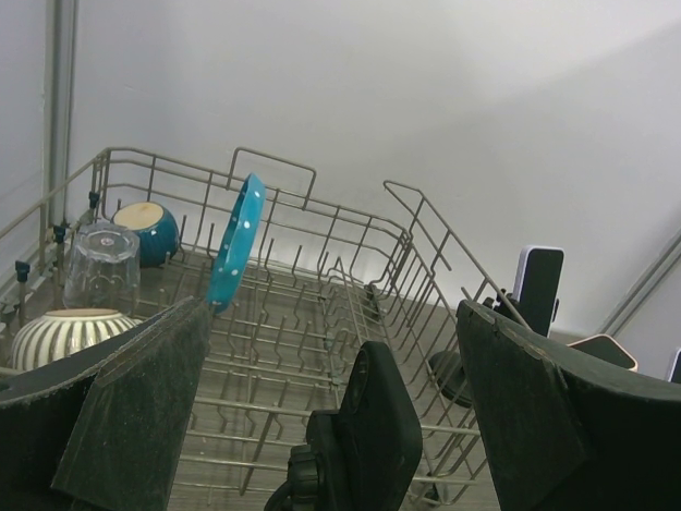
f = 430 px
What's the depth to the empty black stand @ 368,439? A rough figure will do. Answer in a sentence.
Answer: The camera is separated from the empty black stand @ 368,439 by 211 millimetres.
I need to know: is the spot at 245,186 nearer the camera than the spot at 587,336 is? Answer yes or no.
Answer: Yes
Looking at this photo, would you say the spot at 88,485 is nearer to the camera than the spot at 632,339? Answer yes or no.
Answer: Yes
